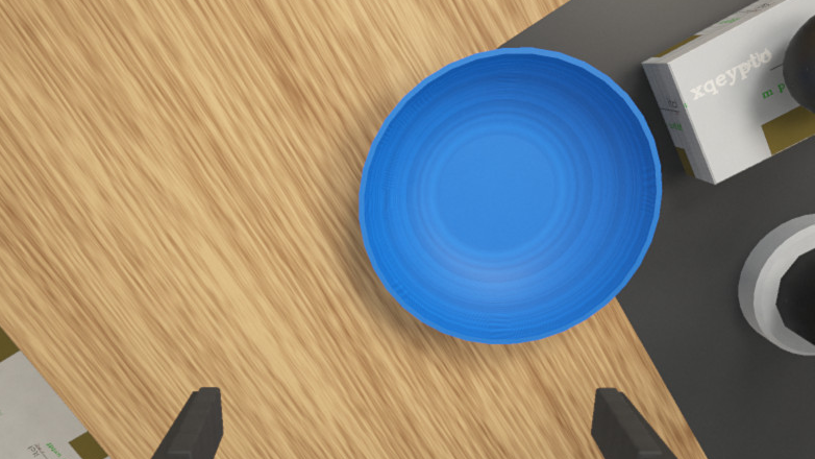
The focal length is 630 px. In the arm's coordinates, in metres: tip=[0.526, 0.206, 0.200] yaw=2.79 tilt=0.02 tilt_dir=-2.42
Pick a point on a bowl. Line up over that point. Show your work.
Bowl: at (510, 195)
Where the gripper would land: (387, 231)
Offset right in the image: about 0.075 m
Offset up in the image: about 0.018 m
Image right, in the arm's axes = (cos(yaw), sin(yaw)) = (cos(2.79), sin(2.79)) = (-0.939, 0.344)
Image up, in the arm's axes = (-sin(yaw), cos(yaw)) = (-0.344, -0.939)
Move = offset right * image right + offset up * image up = 0.075 * (-0.939, 0.344) + 0.018 * (-0.344, -0.939) = (-0.077, 0.009) m
Target = tip + move = (0.526, 0.206) + (-0.077, 0.009) = (0.449, 0.215) m
Distance to move = sqrt((-0.077)^2 + 0.009^2) = 0.078 m
Lined up to begin with (within 0.02 m)? 0.078 >= 0.02, so no
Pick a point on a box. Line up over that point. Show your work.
Box: at (733, 89)
Where the gripper would land: (387, 231)
Offset right in the image: about 0.186 m
Offset up in the image: about 0.083 m
Image right, in the arm's axes = (cos(yaw), sin(yaw)) = (cos(2.79), sin(2.79)) = (-0.939, 0.344)
Image up, in the arm's axes = (-sin(yaw), cos(yaw)) = (-0.344, -0.939)
Move = offset right * image right + offset up * image up = 0.186 * (-0.939, 0.344) + 0.083 * (-0.344, -0.939) = (-0.203, -0.014) m
Target = tip + move = (0.526, 0.206) + (-0.203, -0.014) = (0.323, 0.192) m
Distance to move = sqrt((-0.203)^2 + (-0.014)^2) = 0.203 m
Lined up to begin with (within 0.02 m)? 0.203 >= 0.02, so no
